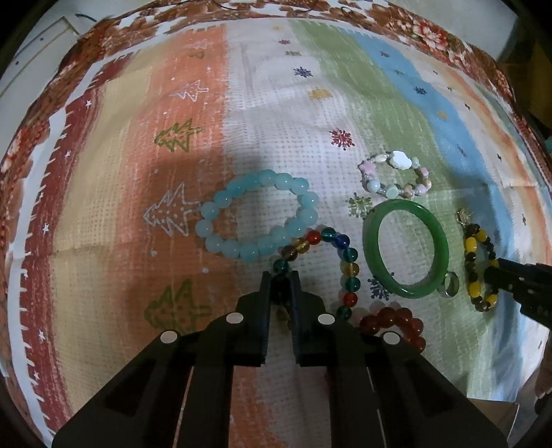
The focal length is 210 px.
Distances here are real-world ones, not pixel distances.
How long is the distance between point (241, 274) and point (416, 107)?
0.920 ft

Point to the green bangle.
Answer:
(406, 248)

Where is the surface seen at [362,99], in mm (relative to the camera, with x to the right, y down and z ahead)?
(89, -139, 185)

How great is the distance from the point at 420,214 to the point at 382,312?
8.6 centimetres

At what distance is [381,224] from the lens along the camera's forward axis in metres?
0.14

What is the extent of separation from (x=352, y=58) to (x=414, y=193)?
23.8cm

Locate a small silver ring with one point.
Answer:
(450,284)

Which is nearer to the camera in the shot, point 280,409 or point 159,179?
point 280,409

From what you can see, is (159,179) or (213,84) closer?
(159,179)

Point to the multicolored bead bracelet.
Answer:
[345,262]

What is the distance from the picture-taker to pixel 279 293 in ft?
0.38

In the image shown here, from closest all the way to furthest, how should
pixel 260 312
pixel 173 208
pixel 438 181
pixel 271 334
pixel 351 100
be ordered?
pixel 260 312 < pixel 271 334 < pixel 173 208 < pixel 438 181 < pixel 351 100

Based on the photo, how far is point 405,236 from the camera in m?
0.14

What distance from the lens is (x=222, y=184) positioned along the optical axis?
137 mm

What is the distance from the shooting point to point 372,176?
0.15m

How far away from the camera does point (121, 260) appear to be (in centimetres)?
11.3

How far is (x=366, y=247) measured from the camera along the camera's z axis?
131 mm

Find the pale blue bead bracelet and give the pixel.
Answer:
(254, 217)

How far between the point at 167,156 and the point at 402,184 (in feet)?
0.62

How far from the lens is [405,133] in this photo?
6.88 inches

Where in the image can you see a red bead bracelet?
[397, 320]

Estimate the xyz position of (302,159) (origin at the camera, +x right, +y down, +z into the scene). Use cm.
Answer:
(1.7, -5.0, 14.9)

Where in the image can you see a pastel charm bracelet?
[395, 179]
